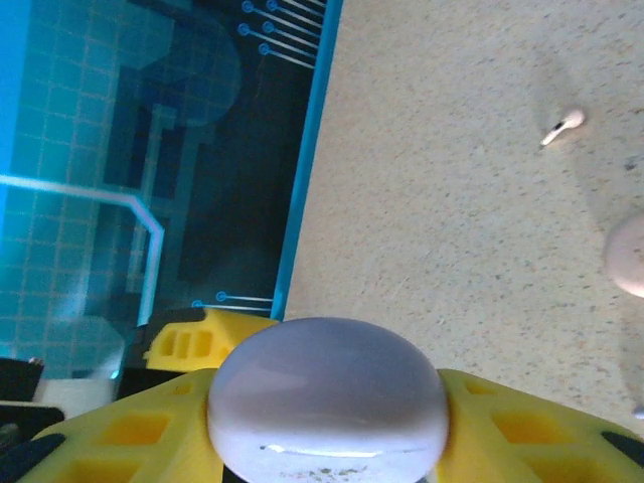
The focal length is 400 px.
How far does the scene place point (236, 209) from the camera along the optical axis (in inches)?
26.95

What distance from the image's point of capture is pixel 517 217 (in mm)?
307

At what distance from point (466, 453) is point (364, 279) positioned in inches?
15.99

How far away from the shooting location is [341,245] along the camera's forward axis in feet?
1.742

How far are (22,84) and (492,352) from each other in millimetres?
657

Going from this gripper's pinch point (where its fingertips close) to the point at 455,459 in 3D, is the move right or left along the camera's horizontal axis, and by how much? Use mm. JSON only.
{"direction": "right", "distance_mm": 23}

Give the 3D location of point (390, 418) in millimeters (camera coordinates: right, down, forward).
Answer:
(12, 32, 72)

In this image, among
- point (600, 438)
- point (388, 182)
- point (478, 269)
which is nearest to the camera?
point (600, 438)

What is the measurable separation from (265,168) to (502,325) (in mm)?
503

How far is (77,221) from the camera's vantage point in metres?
0.579

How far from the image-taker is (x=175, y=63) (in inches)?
23.97

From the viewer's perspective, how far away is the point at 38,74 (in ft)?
1.752

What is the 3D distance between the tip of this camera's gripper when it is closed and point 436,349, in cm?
29.3

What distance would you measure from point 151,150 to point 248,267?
0.249 m

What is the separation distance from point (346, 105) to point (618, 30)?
35.7 centimetres

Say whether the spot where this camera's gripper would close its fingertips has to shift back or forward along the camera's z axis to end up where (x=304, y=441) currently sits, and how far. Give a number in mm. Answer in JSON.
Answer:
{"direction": "back", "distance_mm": 21}

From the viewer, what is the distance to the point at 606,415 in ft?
0.774

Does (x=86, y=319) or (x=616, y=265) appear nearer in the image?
(x=616, y=265)

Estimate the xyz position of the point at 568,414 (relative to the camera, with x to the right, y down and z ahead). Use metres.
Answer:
(0.043, 0.029, 0.068)

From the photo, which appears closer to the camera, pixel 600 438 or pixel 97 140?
pixel 600 438

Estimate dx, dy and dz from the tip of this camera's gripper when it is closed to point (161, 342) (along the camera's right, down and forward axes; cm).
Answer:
(-9.0, 1.9, 12.3)

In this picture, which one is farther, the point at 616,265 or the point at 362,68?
the point at 362,68

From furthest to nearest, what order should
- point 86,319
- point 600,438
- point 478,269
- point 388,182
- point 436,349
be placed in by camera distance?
point 86,319 → point 388,182 → point 436,349 → point 478,269 → point 600,438

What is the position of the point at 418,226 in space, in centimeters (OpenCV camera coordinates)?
(9.7, -1.9, 40.6)

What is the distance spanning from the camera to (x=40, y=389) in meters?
0.164

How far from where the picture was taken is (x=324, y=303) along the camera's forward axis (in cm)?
55.0

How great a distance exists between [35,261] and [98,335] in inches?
5.62
